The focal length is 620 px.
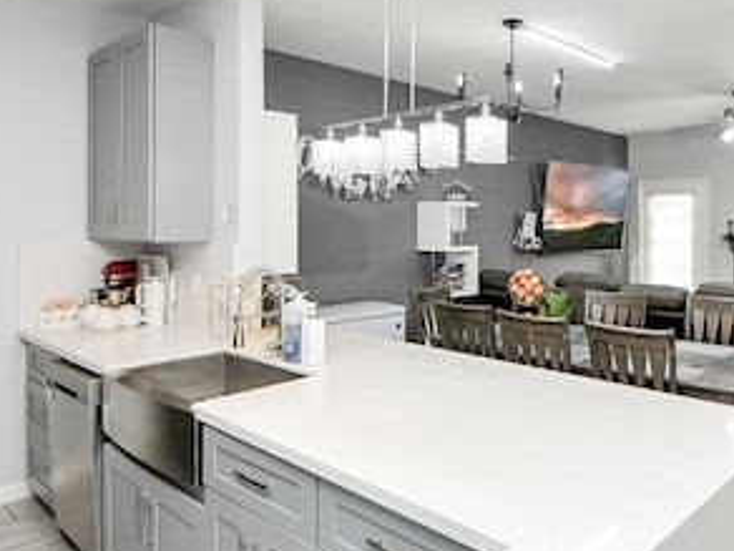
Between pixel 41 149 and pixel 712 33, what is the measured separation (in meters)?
4.04

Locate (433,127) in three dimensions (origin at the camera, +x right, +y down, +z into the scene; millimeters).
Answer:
(339, -709, 2905)

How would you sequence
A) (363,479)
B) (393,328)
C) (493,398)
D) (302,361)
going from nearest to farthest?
(363,479)
(493,398)
(302,361)
(393,328)

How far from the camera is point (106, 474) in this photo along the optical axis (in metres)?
2.76

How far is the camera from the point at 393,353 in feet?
8.89

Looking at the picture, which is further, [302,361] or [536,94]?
[536,94]

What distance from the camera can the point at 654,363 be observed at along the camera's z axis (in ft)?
8.61

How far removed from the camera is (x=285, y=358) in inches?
103

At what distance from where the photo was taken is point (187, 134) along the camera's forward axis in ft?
11.1

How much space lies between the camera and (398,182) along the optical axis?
5.31m

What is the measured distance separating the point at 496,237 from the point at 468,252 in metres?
1.05

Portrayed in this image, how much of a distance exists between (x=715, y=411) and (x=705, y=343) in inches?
84.6

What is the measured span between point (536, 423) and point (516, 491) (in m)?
0.45

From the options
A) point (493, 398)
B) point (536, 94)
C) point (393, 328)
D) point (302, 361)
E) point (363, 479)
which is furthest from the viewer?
point (536, 94)

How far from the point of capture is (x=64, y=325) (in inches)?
149

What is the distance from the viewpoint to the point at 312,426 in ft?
6.02

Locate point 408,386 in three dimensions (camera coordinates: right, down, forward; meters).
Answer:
(0.17, 0.37, 2.19)

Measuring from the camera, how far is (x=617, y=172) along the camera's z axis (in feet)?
23.2

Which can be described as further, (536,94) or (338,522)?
(536,94)

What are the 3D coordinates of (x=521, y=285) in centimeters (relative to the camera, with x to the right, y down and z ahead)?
(91, 5, 348)

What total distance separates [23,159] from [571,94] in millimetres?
4253

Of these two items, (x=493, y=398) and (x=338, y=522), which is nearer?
(x=338, y=522)

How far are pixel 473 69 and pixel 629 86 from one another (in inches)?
59.0
